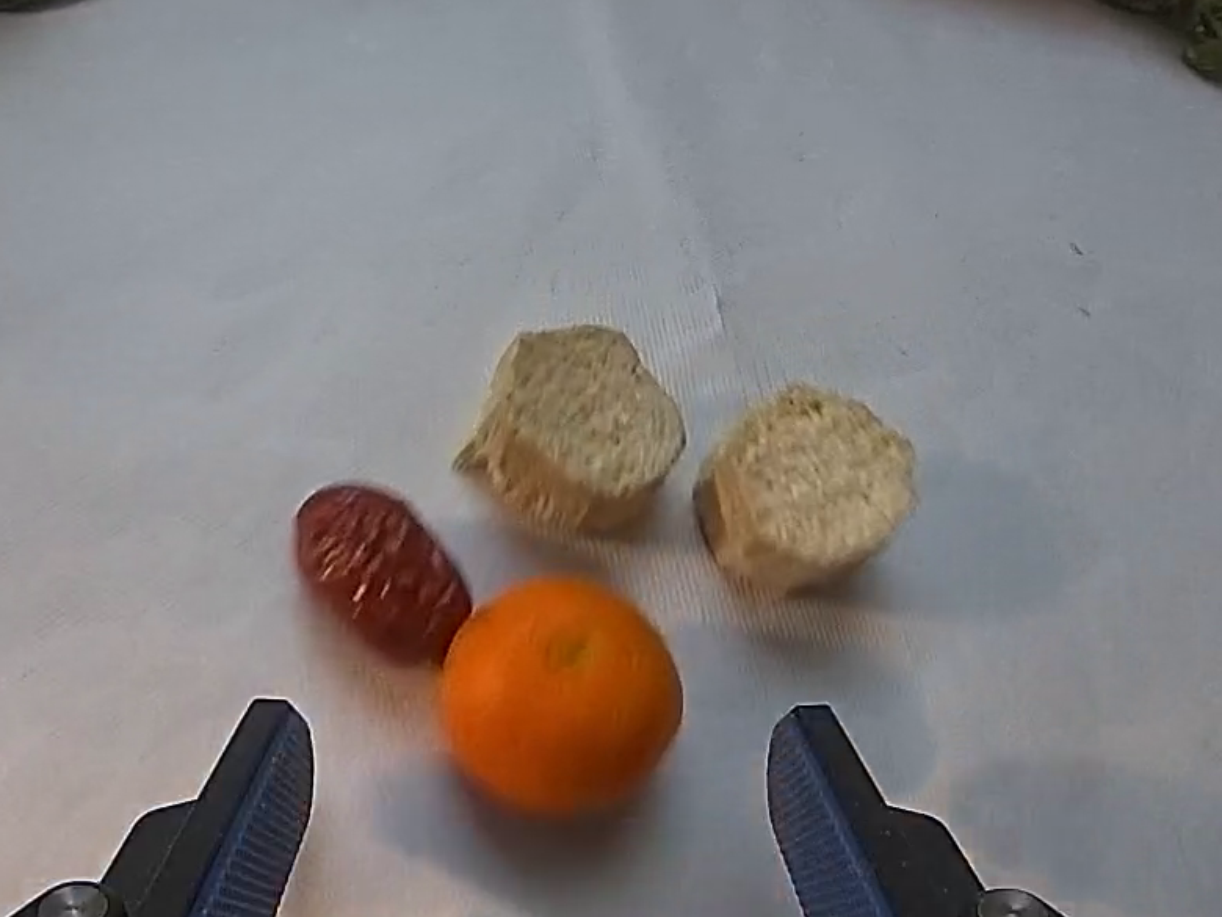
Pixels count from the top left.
open gripper how much for the orange seen at <561, 685> in inches? Digits only.
Answer:
1.2
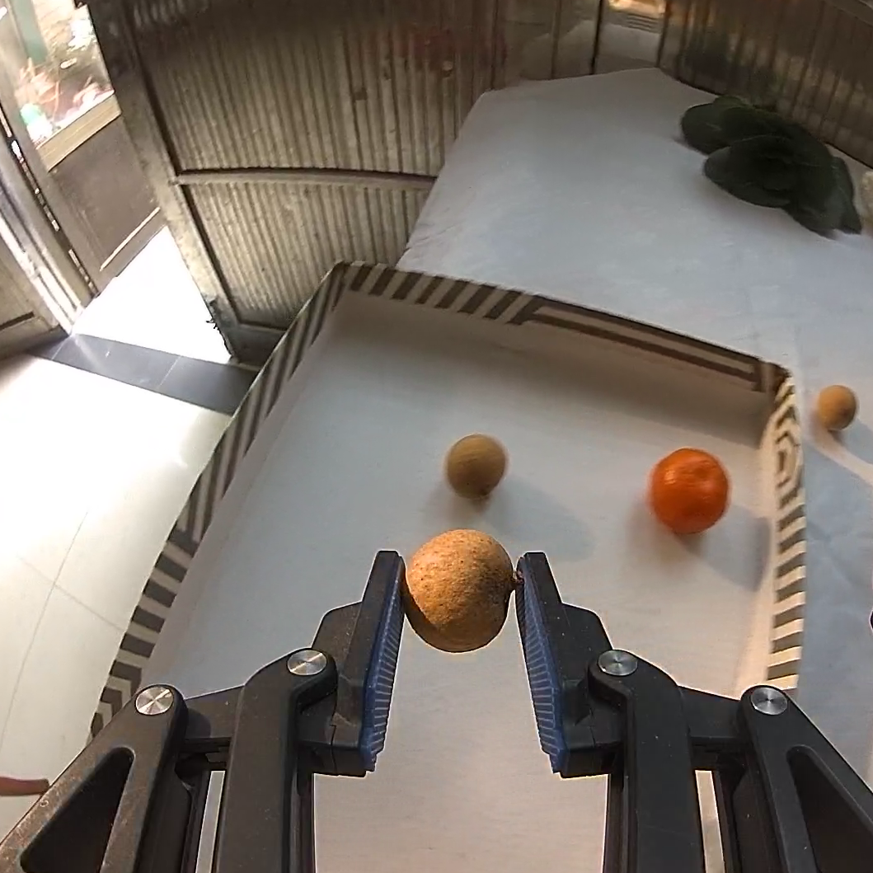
open gripper how much for the tan round fruit seen at <462, 574> in inches? Digits only.
Answer:
0.9
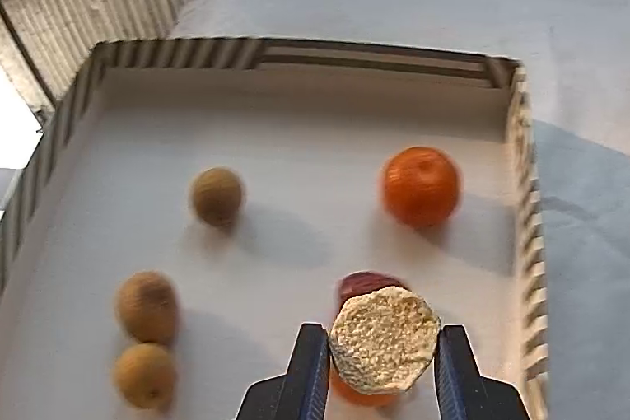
open gripper how much for the pale crumbly chunk seen at <383, 336> in inches? Digits only.
Answer:
1.0
